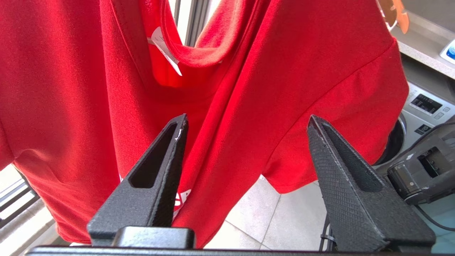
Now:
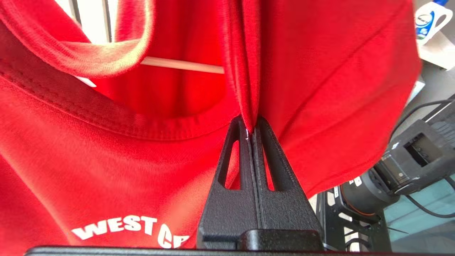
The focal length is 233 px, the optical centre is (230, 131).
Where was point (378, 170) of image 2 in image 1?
[391, 179]
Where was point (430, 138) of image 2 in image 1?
[442, 152]
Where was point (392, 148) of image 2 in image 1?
[407, 158]
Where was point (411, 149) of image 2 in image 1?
[424, 161]
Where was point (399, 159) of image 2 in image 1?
[411, 169]
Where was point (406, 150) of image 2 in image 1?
[419, 161]
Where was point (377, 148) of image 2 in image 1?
[379, 143]
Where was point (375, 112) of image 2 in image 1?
[376, 112]
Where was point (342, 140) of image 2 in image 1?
[349, 132]
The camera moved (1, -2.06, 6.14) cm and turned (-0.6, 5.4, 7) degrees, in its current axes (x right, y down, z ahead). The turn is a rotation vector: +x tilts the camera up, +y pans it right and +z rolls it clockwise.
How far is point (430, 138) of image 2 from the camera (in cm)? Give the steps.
In image 1: (442, 152)
Lens distortion: small
Without the rotation = (442, 152) rotated by (0.6, -5.4, -7) degrees = (406, 125)
Parallax in x = 406 - 430 = -24 px
Pixels from centre = 406 - 230 = 176 px
Depth = (focal length · move right - pixels from centre · move ahead) / parallax = (233 · 1 - 176 · 6.14) / (-24) = (233 - 1080.64) / (-24) = -847.64 / (-24) = 35.3 cm
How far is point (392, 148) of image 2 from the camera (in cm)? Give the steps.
In image 1: (407, 158)
Lens distortion: small
Without the rotation = (407, 158) rotated by (0.6, -5.4, -7) degrees = (376, 135)
Parallax in x = 376 - 392 = -16 px
Pixels from centre = 376 - 230 = 146 px
Depth = (focal length · move right - pixels from centre · move ahead) / parallax = (233 · 1 - 146 · 6.14) / (-16) = (233 - 896.44) / (-16) = -663.44 / (-16) = 41.5 cm
